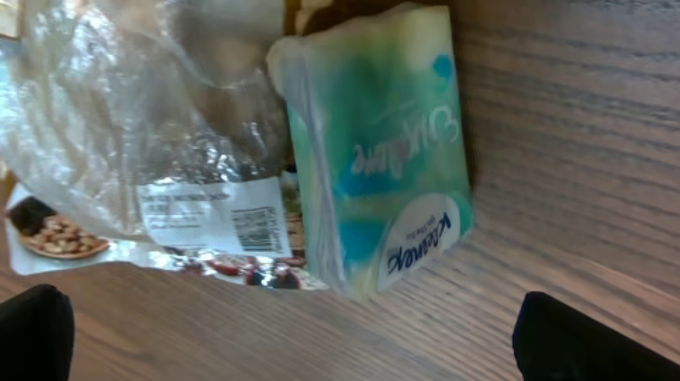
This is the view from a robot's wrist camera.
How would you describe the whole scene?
It is a slightly blurry view of a brown wood-grain surface, with a green and blue Kleenex pack near the middle, upside down in the view. To its left are crinkled clear plastic and a printed package with a white barcode label. Two dark gripper tips poke in at the bottom left and bottom right, and the right side of the surface is mostly bare.
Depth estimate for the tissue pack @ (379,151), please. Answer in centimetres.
~12.3 centimetres.
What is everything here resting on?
A brown wood-grain surface.
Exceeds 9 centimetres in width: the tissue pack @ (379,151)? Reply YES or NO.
NO.
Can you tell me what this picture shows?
A green and blue Kleenex pack lies beside some crinkled clear plastic and a printed food package on a wooden surface, with two dark gripper tips at the lower edges.
